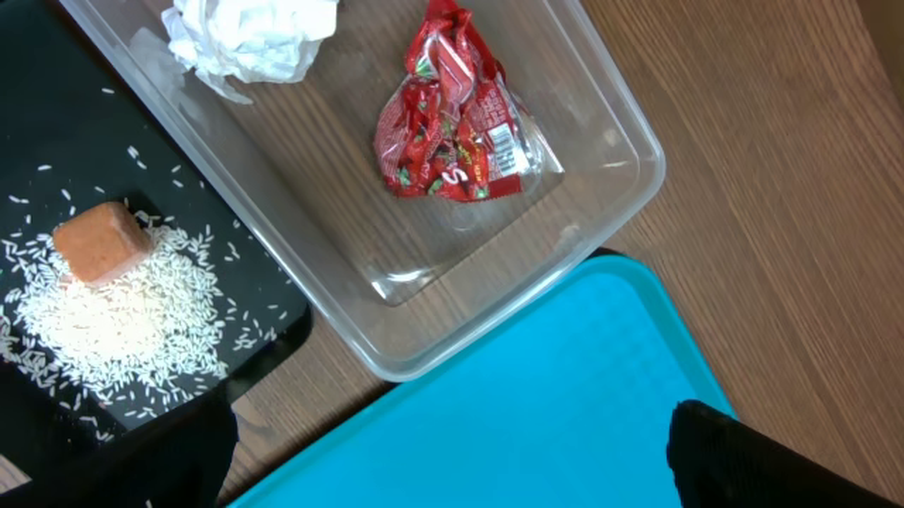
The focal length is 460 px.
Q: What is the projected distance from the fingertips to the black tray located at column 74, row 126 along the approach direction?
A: 0.207m
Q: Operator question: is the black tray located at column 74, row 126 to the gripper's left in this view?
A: yes
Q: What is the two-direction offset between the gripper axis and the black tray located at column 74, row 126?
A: left: 0.227m; up: 0.022m
